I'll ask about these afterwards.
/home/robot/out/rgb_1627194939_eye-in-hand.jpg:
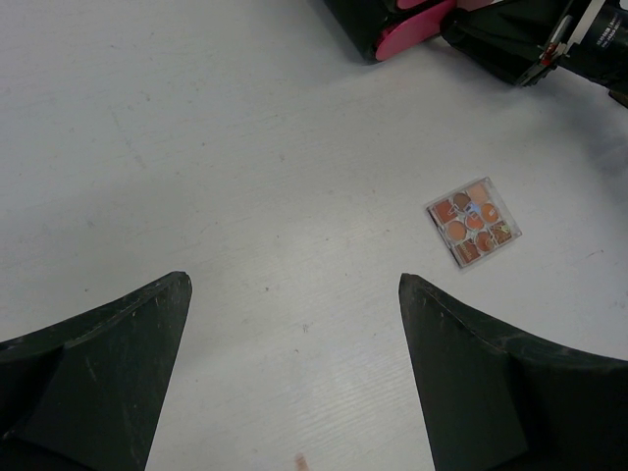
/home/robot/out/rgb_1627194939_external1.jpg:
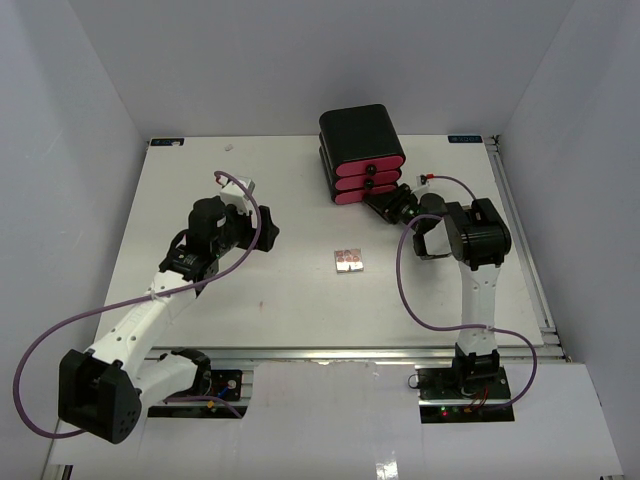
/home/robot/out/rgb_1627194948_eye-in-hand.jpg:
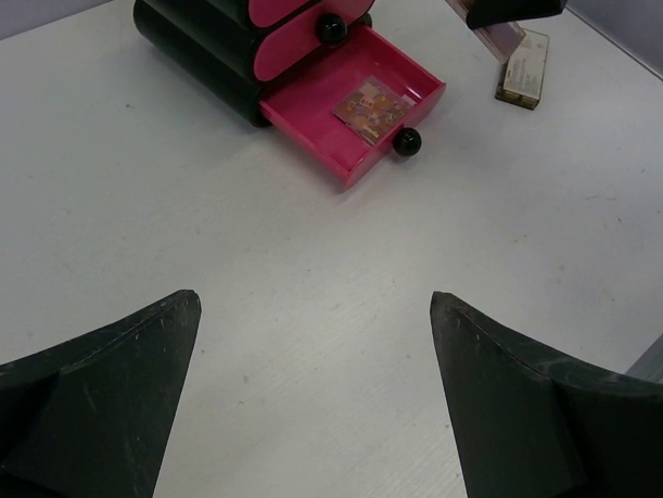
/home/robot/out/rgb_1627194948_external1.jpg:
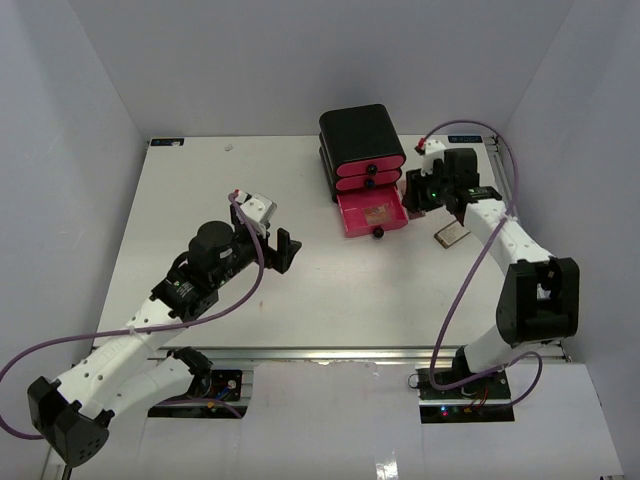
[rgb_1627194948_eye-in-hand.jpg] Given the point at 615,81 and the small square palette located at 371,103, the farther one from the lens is the point at 615,81.
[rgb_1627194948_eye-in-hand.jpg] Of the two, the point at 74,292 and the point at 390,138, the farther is the point at 390,138.
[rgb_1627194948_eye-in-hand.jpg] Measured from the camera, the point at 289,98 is 18.7 in away.
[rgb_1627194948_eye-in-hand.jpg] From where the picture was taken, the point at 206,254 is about 16.0 in away.
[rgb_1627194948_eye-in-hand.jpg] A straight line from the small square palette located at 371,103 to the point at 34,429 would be 18.4 in long.
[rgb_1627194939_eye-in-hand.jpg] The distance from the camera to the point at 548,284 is 14.4 in.
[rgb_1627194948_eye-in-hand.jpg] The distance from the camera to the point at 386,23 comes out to 22.3 in.
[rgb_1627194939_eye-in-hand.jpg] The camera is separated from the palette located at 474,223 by 14.3 in.
